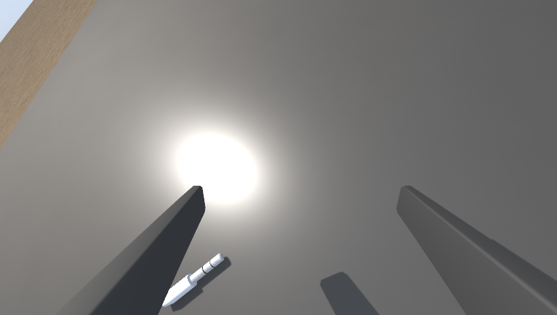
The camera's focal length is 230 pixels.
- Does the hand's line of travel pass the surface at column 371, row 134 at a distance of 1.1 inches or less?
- No
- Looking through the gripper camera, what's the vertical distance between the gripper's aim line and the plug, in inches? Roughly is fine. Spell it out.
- Down: three inches
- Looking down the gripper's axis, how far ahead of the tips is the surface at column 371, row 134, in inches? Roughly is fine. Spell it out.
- Three inches
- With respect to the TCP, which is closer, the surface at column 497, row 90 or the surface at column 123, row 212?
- The surface at column 497, row 90
